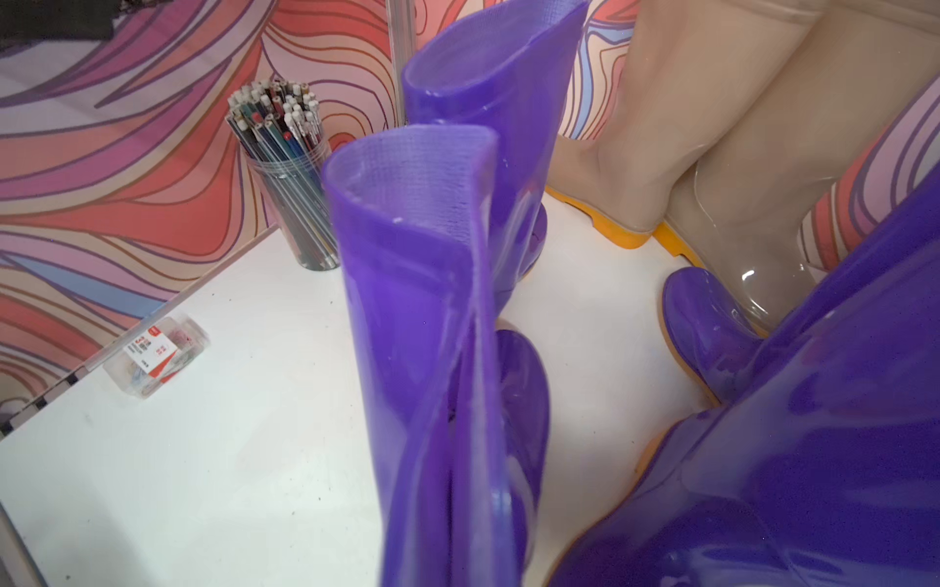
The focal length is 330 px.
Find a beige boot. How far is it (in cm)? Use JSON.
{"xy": [710, 50], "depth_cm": 29.2}
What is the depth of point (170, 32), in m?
0.346
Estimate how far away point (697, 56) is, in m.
0.301
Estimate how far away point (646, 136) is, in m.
0.367
